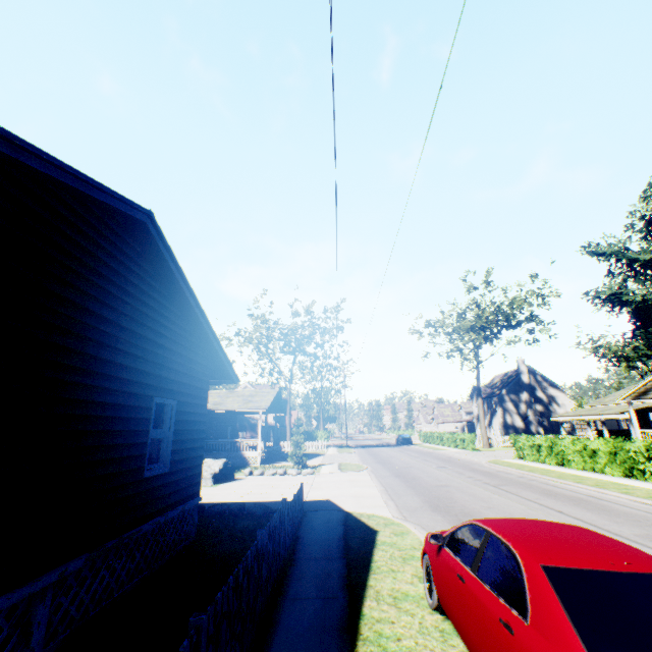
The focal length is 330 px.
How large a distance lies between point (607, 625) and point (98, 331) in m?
6.94

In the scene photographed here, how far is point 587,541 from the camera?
11.1 feet

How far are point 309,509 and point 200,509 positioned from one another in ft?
12.4

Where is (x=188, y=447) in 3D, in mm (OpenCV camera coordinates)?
(-3622, 3218, 8617)

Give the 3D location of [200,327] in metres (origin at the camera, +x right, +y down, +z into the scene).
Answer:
(-3.41, 0.04, 8.83)

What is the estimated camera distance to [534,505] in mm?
11648

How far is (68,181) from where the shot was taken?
4.24m

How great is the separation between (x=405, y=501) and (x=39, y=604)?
11.4 metres

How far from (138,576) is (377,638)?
4.90 metres

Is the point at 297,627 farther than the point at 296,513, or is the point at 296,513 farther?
the point at 296,513

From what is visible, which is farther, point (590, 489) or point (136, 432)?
point (590, 489)

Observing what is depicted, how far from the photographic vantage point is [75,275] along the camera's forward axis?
196 inches

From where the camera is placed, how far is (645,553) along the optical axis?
10.6 feet

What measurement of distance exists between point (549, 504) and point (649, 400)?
2525 cm

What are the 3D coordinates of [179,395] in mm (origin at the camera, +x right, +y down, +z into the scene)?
(-3675, 1754, 8195)

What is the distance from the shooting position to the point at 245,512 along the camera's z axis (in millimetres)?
11633

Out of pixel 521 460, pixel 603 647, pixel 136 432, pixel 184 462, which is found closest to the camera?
pixel 603 647

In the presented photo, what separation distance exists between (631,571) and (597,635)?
2.84ft

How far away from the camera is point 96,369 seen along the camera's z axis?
17.5 feet

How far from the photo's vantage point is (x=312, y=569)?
661 cm

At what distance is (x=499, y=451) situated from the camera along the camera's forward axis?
113ft

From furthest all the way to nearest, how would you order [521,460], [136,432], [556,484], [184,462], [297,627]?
[521,460], [556,484], [184,462], [136,432], [297,627]

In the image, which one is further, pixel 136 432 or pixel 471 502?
pixel 471 502
